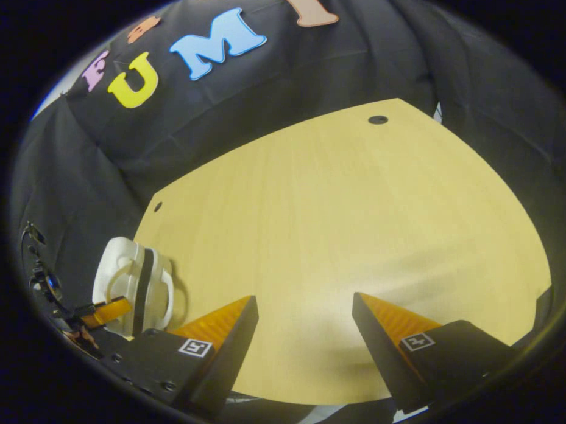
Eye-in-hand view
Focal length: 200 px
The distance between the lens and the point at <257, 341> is 0.231 m.
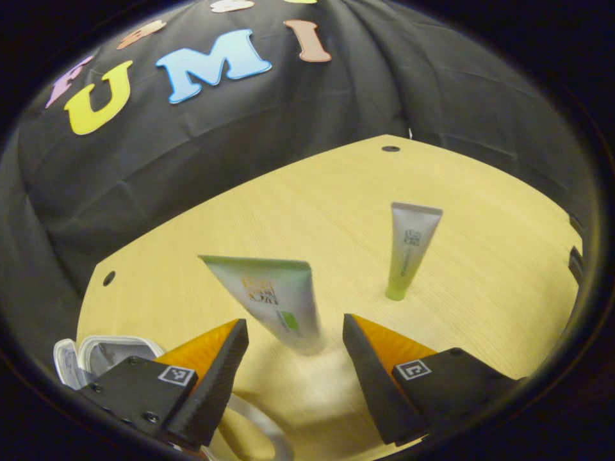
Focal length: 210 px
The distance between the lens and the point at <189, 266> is 0.332 m.
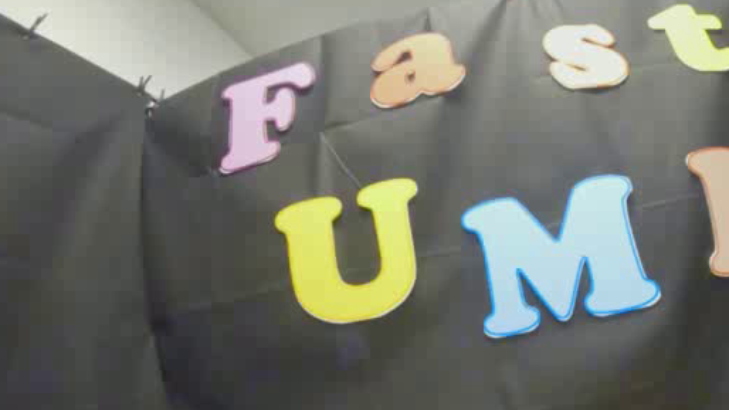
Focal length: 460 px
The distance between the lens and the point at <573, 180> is 0.658 m.
